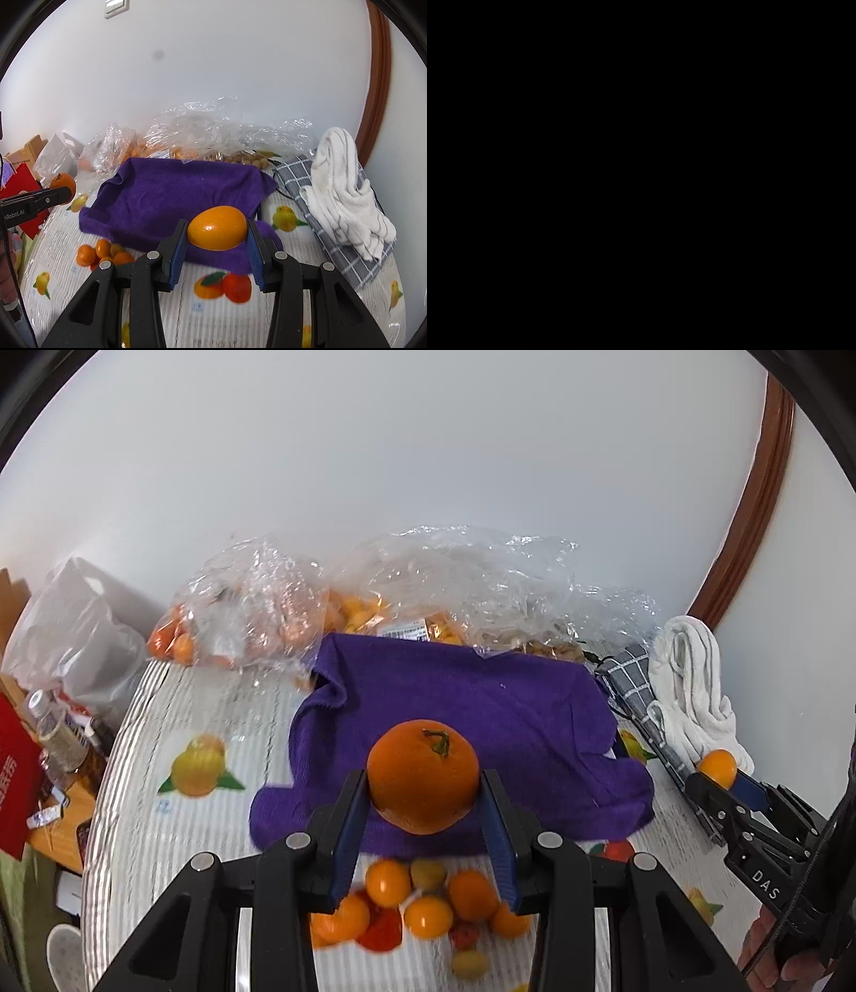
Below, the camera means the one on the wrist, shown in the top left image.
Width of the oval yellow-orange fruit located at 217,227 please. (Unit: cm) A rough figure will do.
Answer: 4 cm
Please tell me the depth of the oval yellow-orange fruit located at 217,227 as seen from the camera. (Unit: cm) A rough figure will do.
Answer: 10 cm
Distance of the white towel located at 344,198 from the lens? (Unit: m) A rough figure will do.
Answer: 0.22 m
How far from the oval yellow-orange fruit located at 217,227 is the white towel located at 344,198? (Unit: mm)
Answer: 253 mm
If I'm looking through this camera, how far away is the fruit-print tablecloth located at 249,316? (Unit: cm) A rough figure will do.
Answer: 17 cm
